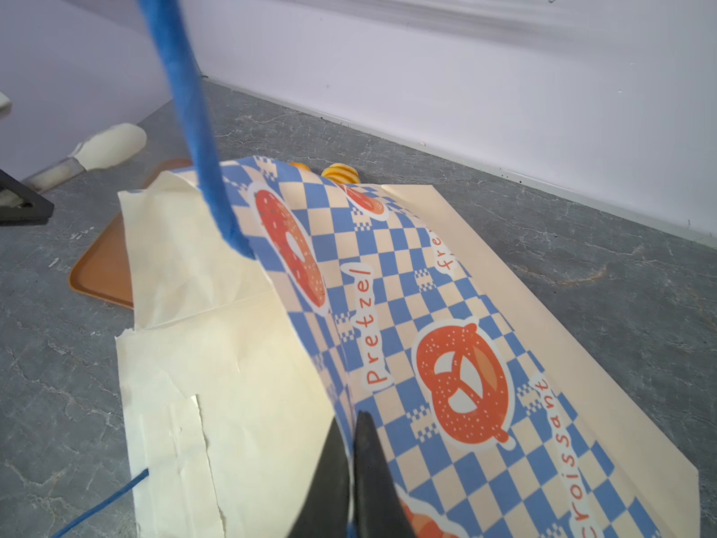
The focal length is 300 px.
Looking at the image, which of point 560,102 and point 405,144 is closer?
point 560,102

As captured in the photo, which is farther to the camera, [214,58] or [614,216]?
[214,58]

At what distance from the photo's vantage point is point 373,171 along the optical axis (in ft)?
1.72

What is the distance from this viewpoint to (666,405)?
0.33 meters

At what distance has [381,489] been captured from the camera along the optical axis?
66 mm

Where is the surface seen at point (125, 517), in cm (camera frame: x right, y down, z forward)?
(-23.0, 22.9, 29.9)

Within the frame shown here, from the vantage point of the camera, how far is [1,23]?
1.509 ft

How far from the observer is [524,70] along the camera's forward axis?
0.42m

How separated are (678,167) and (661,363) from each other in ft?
0.83

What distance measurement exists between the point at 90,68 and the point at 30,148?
187 mm

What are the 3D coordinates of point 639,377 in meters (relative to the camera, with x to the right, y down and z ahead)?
(0.312, 0.112, 0.347)

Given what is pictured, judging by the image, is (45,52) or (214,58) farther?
(214,58)

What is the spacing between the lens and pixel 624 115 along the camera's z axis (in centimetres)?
40.1

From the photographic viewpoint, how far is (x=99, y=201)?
51.7 cm

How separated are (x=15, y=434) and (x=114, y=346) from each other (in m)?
0.12

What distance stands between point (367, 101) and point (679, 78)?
0.42m

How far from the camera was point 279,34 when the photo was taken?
0.56 metres

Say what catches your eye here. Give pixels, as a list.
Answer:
- thin blue cord handle [194, 117]
